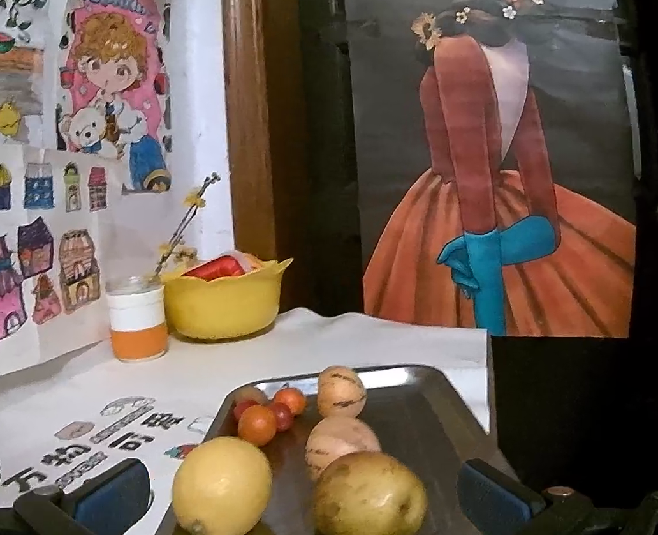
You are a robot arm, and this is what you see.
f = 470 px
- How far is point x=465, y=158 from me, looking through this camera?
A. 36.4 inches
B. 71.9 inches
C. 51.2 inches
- A.
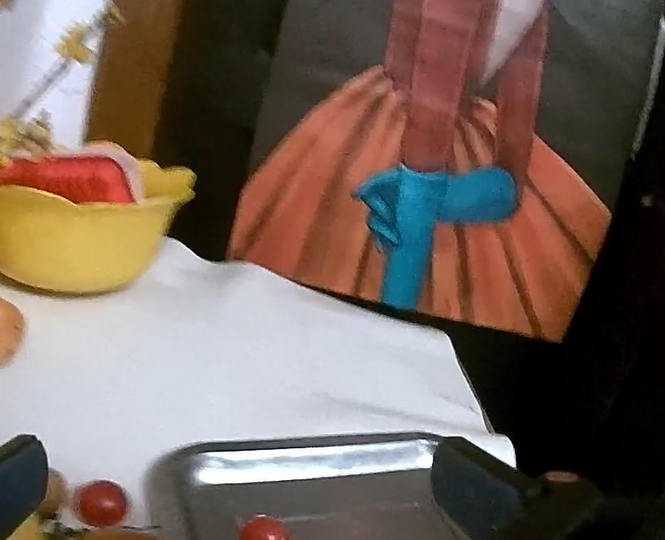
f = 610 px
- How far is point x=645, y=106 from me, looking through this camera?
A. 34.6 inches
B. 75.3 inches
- A.
